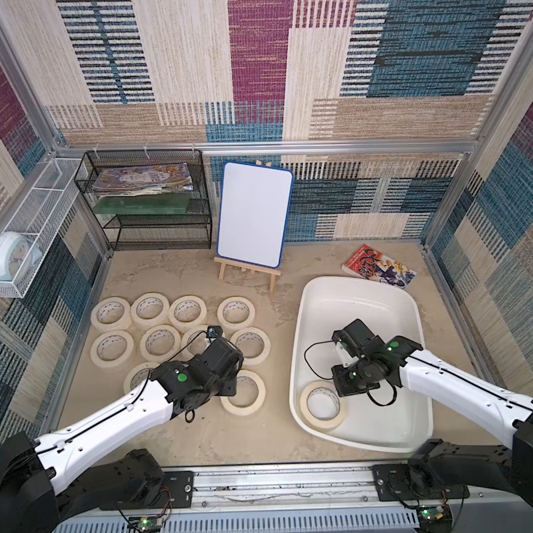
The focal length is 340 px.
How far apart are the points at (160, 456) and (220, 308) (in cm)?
41.9
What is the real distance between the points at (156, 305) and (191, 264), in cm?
20.4
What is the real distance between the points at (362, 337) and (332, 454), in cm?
32.2
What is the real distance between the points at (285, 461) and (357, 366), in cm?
29.0
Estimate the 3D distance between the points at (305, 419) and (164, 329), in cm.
46.0
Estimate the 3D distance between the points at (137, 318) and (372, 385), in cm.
67.2
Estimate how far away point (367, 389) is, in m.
0.751
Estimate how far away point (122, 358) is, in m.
0.926
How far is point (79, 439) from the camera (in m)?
0.446
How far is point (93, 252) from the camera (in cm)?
119.6
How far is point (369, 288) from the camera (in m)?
0.993
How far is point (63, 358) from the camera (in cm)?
98.9
